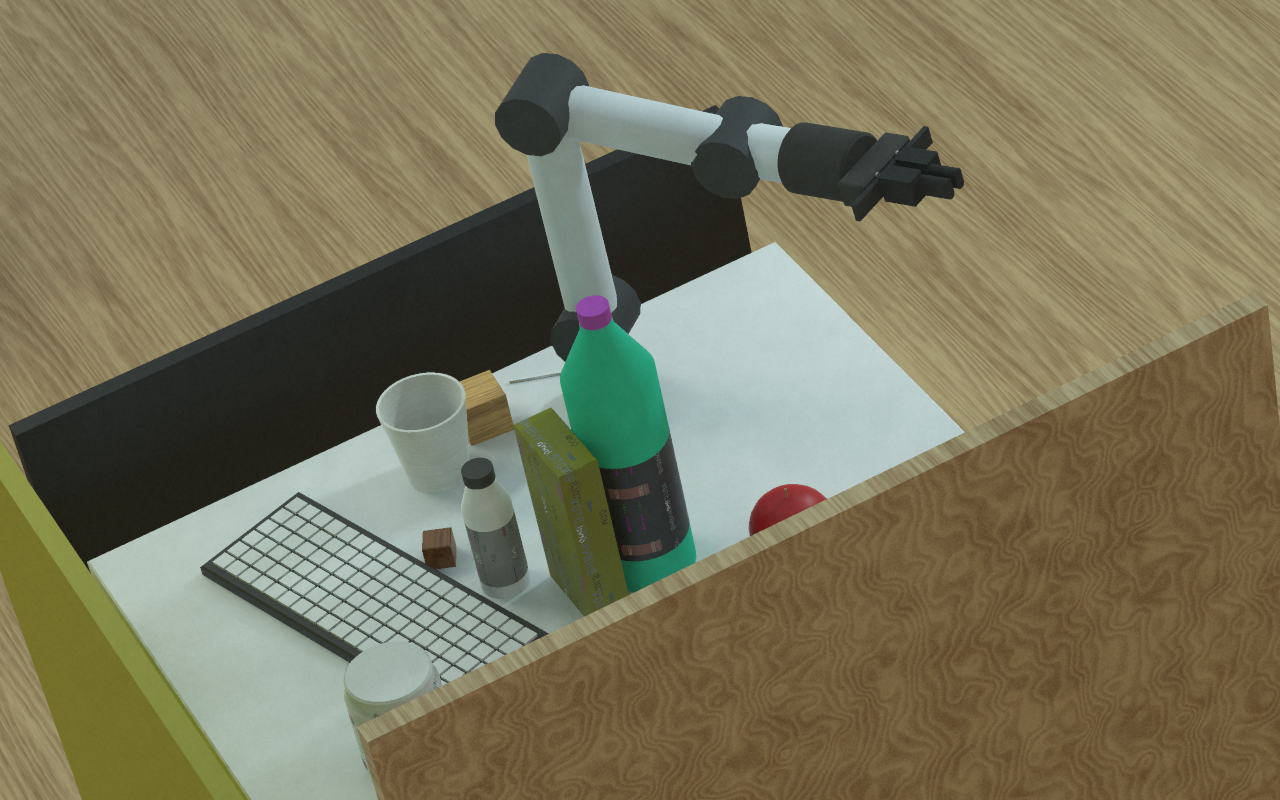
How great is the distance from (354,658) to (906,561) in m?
0.70

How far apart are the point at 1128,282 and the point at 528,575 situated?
1407mm

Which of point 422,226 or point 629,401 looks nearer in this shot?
point 629,401

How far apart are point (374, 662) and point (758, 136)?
2.000 ft

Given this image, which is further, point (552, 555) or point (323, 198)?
point (323, 198)

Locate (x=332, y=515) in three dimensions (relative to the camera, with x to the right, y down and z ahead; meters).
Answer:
(-0.297, 0.111, 4.180)

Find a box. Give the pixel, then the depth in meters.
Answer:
(571,512), 3.921 meters

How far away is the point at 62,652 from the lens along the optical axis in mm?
4015

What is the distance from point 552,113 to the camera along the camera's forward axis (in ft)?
13.09

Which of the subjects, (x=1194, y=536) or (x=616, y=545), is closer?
(x=1194, y=536)

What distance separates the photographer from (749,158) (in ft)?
13.16

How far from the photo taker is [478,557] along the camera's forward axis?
4.04m

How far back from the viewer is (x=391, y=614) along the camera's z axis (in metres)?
4.05

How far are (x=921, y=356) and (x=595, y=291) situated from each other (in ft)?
3.74

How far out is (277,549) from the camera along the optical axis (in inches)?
163.42

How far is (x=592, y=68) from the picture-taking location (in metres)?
5.79

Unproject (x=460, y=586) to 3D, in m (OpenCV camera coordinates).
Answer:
(-0.169, 0.175, 4.070)

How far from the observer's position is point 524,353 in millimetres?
4462
